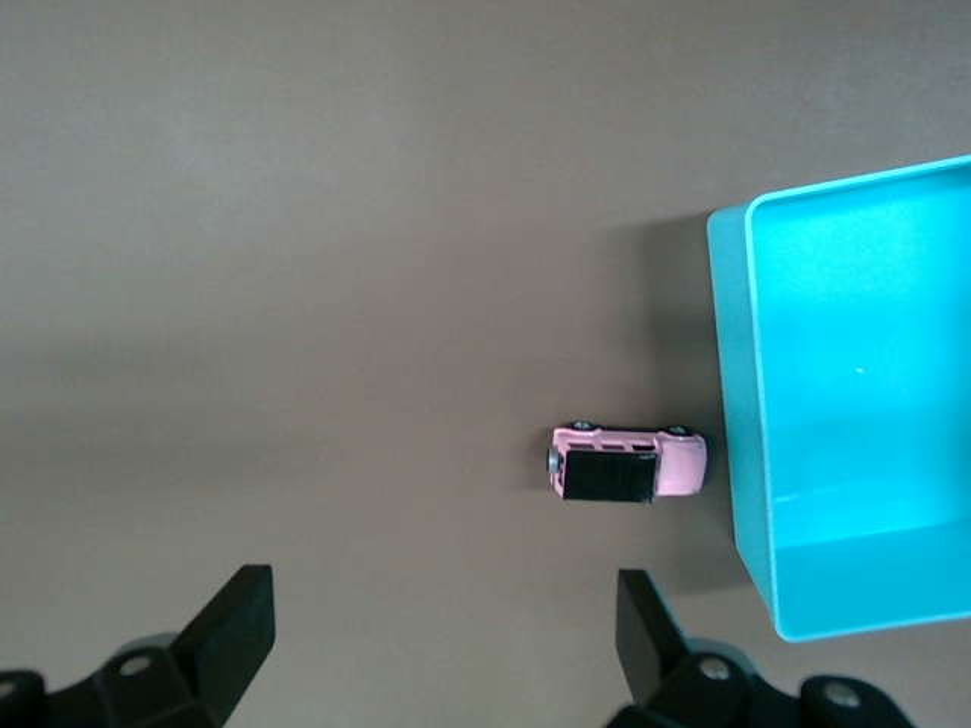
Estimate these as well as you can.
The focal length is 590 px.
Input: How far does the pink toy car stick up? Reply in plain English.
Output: In this pose, the height of the pink toy car is 4.7 centimeters.
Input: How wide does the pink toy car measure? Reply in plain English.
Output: To fit around the pink toy car, the fingers should spread 5.7 centimeters.
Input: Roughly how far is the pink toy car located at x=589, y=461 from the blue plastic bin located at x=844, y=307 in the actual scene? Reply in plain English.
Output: The distance of the pink toy car located at x=589, y=461 from the blue plastic bin located at x=844, y=307 is about 24.0 centimeters.
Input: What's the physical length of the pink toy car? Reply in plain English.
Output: The span of the pink toy car along its longest direction is 12.7 centimeters.
